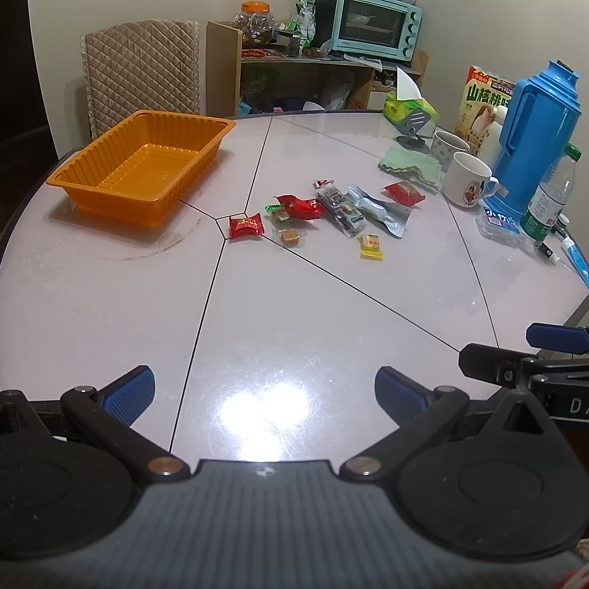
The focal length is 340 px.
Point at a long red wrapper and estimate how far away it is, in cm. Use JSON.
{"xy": [300, 207], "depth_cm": 45.3}
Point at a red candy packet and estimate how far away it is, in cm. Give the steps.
Pixel: (245, 225)
Opposite edges: (229, 229), (262, 224)
Span in pixels = sqrt((262 - 229)^2 + (229 - 224)^2) = 33 px
Real span ≈ 4.5 cm
Depth = focal length * real span / span in pixels = 340 * 4.5 / 33 = 46.4 cm
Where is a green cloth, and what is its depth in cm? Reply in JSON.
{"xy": [410, 164], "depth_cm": 58.9}
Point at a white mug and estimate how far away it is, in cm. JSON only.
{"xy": [469, 179], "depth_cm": 50.4}
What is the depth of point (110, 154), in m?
0.523
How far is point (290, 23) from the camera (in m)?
1.147
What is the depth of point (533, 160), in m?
0.449
